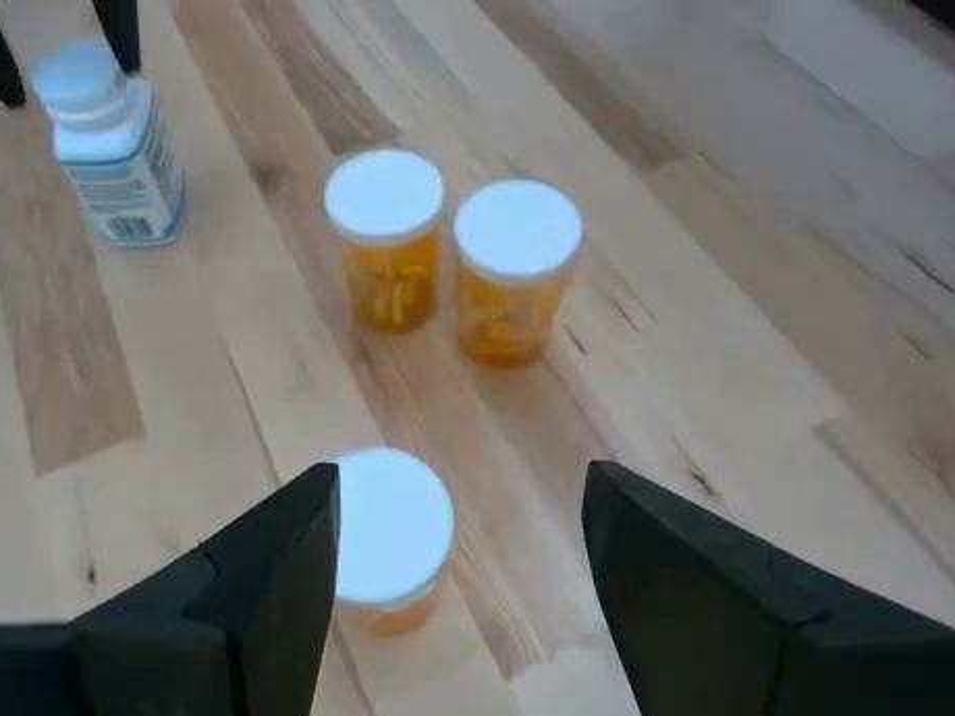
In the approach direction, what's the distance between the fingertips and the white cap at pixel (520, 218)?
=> 15.2 centimeters
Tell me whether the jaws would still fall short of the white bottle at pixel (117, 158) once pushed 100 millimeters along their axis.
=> yes
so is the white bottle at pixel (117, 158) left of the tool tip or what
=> yes
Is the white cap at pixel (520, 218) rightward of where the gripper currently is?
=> yes
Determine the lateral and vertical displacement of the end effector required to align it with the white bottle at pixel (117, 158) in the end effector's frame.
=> left 13.2 centimeters and up 4.3 centimeters
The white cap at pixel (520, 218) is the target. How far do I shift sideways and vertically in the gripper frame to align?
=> right 3.1 centimeters and up 2.4 centimeters
